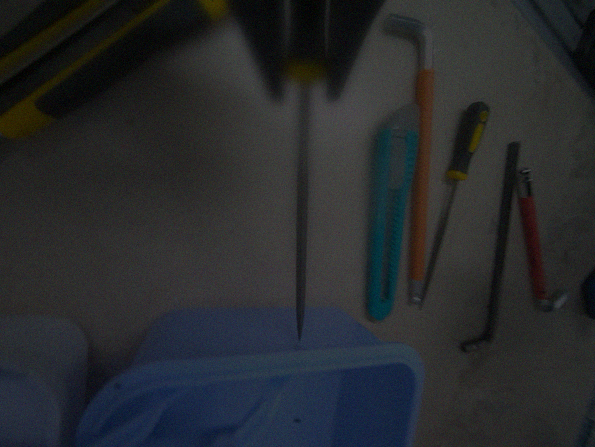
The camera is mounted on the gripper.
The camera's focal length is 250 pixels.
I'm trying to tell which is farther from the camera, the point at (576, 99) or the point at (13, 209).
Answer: The point at (576, 99) is further.
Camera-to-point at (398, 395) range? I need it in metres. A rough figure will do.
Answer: Somewhere near 0.15 m.
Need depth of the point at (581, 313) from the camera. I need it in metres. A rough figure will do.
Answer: 0.34 m from the camera.
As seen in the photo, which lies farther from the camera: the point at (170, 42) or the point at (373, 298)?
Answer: It's the point at (373, 298).
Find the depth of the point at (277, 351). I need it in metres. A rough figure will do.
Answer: I'd say 0.12 m.
